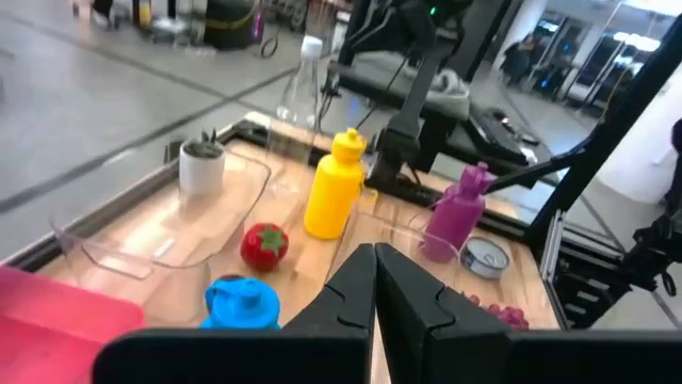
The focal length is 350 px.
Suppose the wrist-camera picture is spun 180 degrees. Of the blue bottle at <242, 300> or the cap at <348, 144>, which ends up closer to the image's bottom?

The cap

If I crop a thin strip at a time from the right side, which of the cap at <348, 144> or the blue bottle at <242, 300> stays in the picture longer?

The blue bottle

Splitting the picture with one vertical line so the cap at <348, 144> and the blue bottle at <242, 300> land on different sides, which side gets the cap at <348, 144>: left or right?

Right

